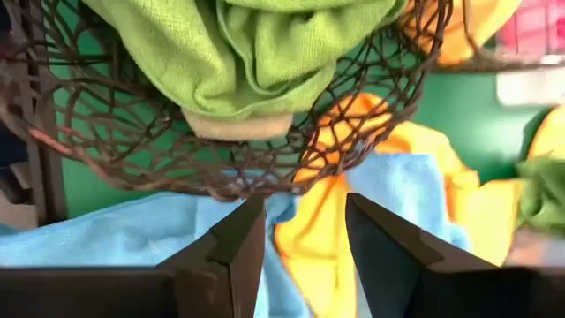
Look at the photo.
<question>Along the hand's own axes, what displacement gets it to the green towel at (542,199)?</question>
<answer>Using the gripper's own axes, the move from the fingertips to the green towel at (542,199) is 29.6 centimeters right, 10.7 centimeters down and 19.9 centimeters forward.</answer>
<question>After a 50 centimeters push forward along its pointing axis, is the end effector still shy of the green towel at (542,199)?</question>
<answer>nope</answer>
